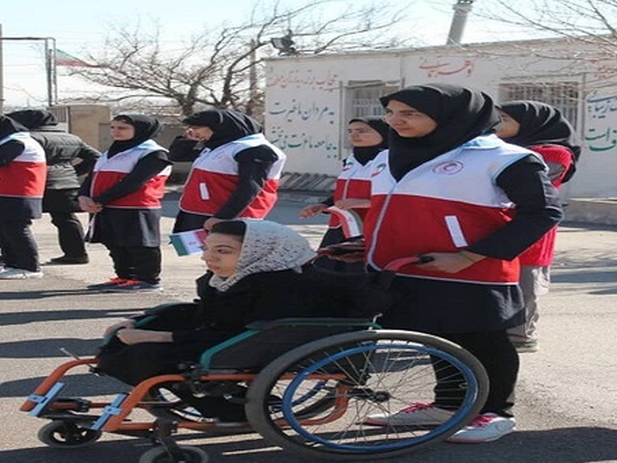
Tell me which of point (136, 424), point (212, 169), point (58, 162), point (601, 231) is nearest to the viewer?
point (136, 424)

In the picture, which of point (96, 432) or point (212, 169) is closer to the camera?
point (96, 432)

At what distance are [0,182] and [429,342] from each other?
6598 mm

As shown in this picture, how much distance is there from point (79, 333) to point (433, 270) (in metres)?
3.87

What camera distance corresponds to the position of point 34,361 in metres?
7.19

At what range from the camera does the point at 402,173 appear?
519 cm

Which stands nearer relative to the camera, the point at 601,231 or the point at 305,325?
the point at 305,325

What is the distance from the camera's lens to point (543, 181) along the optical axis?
5000 mm

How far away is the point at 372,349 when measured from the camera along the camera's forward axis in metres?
4.88

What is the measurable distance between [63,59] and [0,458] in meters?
33.0

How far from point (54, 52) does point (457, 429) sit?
36.4 metres

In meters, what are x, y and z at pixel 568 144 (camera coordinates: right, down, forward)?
(1.64, -0.55, 7.50)

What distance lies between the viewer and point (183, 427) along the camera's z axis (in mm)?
4854

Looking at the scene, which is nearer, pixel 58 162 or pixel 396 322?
pixel 396 322

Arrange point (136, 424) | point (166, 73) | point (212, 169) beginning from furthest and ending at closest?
point (166, 73)
point (212, 169)
point (136, 424)

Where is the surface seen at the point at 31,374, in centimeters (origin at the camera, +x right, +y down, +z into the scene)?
(-161, 83, 681)

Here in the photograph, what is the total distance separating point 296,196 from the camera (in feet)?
81.1

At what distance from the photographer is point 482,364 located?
5.21m

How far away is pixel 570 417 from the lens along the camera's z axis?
19.5ft

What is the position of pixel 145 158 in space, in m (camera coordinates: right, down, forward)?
(-1.37, -0.62, 9.89)

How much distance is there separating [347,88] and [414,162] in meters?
21.3

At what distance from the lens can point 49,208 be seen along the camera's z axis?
11.9 m

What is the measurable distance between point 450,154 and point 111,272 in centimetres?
717
